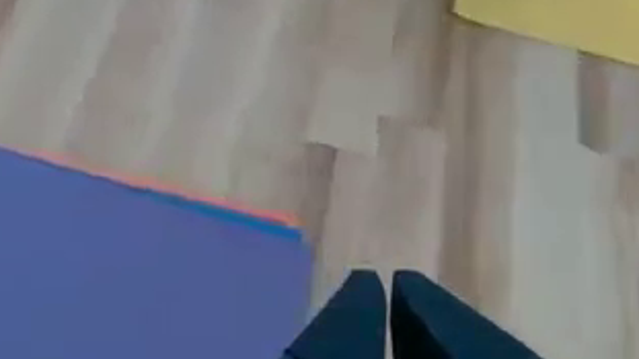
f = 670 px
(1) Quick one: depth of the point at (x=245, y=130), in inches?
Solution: 15.6 in
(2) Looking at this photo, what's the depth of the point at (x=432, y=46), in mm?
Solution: 453 mm
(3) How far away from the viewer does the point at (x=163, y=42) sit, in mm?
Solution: 413 mm
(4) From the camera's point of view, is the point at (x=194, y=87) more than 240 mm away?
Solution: yes
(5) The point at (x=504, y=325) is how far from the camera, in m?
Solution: 0.370 m
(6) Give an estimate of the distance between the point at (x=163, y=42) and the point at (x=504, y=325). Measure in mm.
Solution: 264 mm
